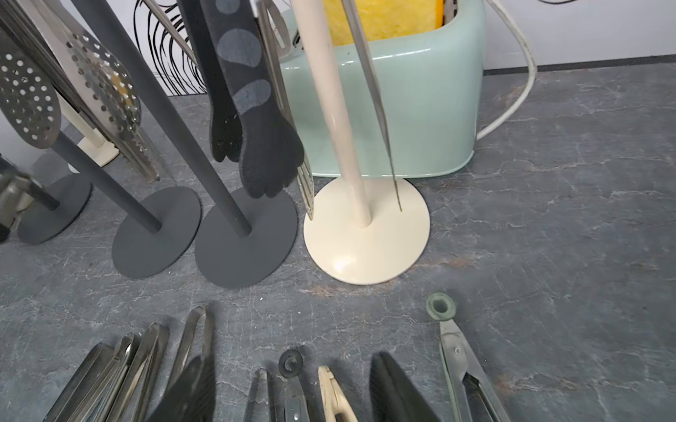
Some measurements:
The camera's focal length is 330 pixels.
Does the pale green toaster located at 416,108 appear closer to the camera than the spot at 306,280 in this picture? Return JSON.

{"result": true}

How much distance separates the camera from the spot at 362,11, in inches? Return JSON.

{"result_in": 11.3}

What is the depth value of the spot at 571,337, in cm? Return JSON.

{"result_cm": 29.7}

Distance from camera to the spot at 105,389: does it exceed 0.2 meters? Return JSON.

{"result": true}

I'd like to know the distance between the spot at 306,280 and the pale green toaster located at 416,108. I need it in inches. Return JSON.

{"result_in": 7.8}

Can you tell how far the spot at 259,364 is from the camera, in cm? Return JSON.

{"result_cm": 32.4}

